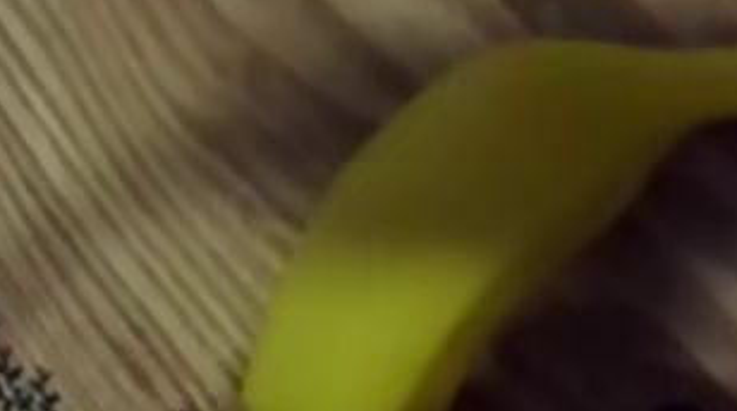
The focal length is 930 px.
distance camera point <96, 27>
(in cm) No need to be exact. Write numbers in words.

Twenty centimetres.

camera to point <683, 77> distance pls
(in cm) No need to be exact. Write numbers in words.

Fourteen centimetres.

What distance separates point <8, 232> from the camera? (in cm) No need to be exact. Write numbers in words.

Twenty-two centimetres.

What distance is point <503, 56> from the camera at? (in cm) No need to be exact. Write numbers in words.

Fifteen centimetres.

depth of point <99, 173>
(in cm) No need to be exact. Write numbers in words.

Twenty-one centimetres.

Tell me how far into the scene point <692, 108> sits, measured from the camera. (in cm) No need to be exact. Write numbers in words.

Fourteen centimetres.

Check: point <644, 113> nearer than 6 centimetres to camera?

No.

